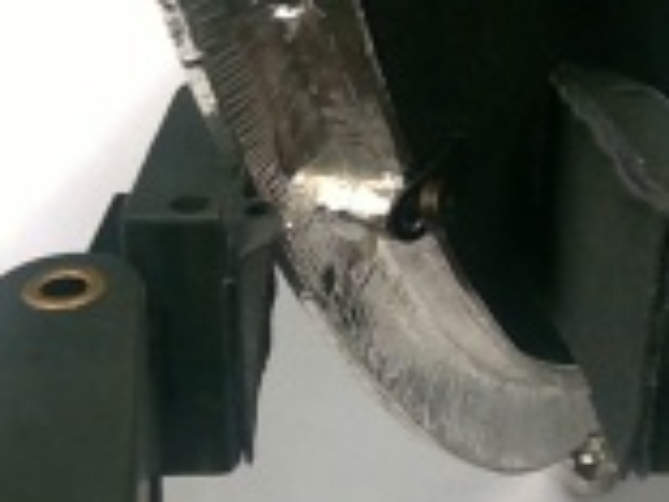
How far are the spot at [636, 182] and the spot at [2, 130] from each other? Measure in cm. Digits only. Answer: 17.6
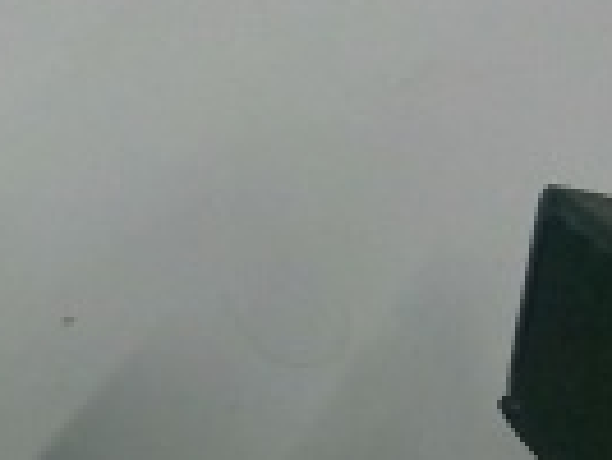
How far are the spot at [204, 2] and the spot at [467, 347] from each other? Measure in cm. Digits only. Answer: 6.9
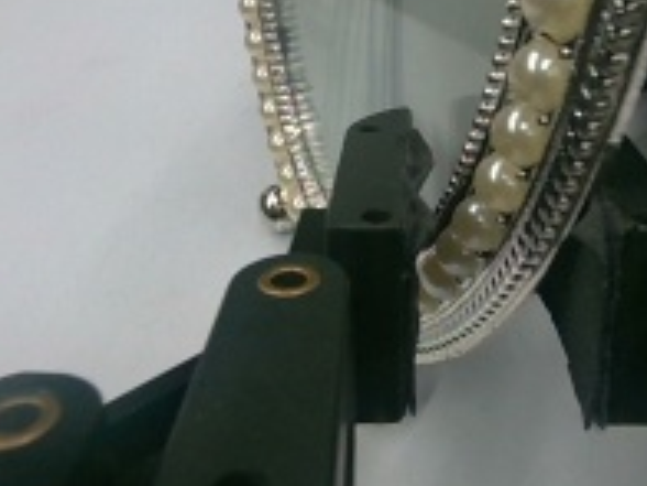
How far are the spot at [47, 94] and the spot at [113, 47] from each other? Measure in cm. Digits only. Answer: 2.7
